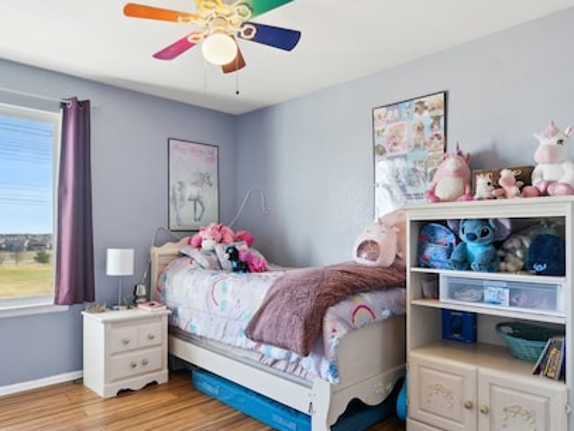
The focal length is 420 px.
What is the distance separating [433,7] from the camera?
8.02ft

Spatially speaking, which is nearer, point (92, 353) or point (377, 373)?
point (377, 373)

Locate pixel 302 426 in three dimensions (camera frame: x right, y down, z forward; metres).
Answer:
(0.09, 1.21, 2.37)

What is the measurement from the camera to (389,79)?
3338mm

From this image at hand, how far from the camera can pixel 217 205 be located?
14.8ft

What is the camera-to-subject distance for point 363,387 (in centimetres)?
239

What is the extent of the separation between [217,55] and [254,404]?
208cm

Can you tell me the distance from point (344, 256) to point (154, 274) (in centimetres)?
172

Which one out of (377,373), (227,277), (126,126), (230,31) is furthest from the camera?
(126,126)

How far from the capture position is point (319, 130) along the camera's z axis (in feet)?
12.7

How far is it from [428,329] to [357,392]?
0.65m

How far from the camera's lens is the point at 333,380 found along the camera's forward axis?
7.07 ft

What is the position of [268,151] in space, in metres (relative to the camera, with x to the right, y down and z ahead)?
(-0.19, -0.64, 4.34)

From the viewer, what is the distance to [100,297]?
3545mm

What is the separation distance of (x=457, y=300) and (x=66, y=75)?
339cm

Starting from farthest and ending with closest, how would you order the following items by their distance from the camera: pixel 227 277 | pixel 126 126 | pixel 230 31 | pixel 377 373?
pixel 126 126, pixel 227 277, pixel 377 373, pixel 230 31

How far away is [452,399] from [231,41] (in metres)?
2.15

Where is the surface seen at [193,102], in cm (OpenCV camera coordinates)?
(-92, -111, 419)

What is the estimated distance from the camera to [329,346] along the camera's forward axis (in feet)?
7.13

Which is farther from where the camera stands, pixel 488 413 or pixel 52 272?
pixel 52 272

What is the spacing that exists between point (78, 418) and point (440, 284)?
8.02 feet

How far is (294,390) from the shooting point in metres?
2.38

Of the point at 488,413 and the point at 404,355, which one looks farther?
the point at 404,355
